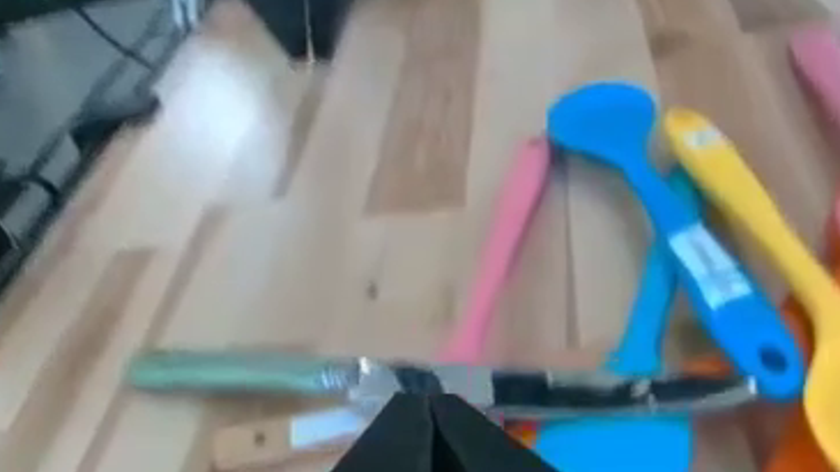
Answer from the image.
**Horizontally in the image, is the blue plastic spoon near (599, 120) on the left or the right of the handle near (820, 54)?**
left

**Would the gripper's fingertips be short of the handle near (820, 54) after a 10 cm push forward?**
yes

